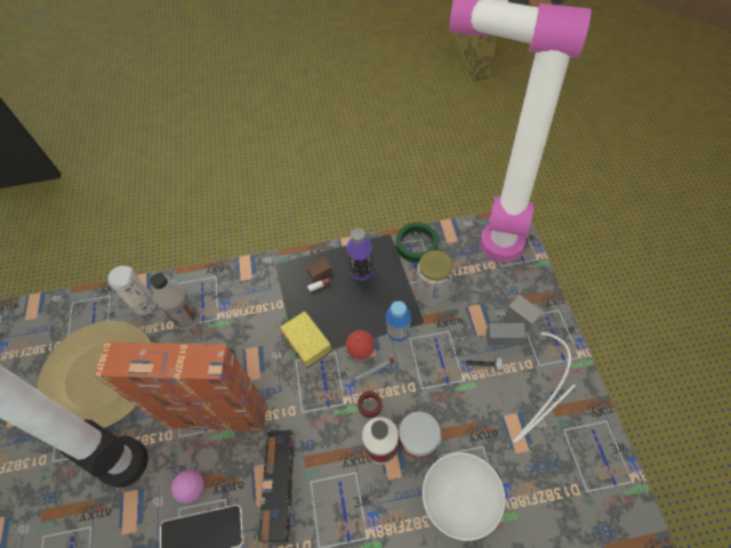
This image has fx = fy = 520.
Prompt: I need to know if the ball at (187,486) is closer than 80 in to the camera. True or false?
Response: True

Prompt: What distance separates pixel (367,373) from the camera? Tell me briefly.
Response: Roughly 42.1 in.

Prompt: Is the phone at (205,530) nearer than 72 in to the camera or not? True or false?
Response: True

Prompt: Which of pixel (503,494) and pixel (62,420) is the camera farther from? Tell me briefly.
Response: Pixel (503,494), by depth.

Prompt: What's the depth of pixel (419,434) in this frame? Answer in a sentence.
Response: The camera is 38.5 in from pixel (419,434).

